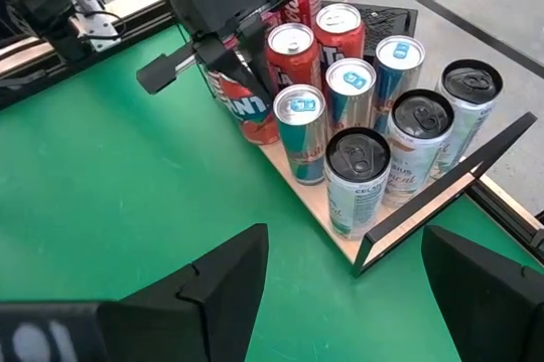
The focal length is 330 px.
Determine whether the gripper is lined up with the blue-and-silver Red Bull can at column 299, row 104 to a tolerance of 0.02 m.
No.

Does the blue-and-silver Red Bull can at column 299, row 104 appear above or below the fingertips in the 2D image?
Above.

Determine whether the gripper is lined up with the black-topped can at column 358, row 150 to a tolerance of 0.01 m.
No.

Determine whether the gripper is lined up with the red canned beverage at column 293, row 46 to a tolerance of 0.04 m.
No.

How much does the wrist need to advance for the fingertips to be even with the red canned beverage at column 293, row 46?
32.6 cm.

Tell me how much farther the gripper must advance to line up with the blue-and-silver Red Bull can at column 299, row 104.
24.6 cm.

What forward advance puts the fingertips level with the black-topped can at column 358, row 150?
16.9 cm.

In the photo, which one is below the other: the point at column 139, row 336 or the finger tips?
The point at column 139, row 336.

